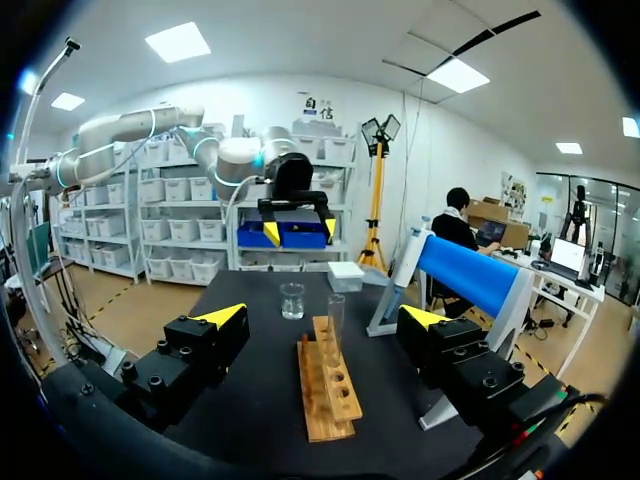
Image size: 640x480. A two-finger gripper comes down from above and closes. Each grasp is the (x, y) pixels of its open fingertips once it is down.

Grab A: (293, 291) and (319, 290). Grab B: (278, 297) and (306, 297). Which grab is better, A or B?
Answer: B

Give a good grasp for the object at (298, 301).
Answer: [[276, 298], [308, 298]]

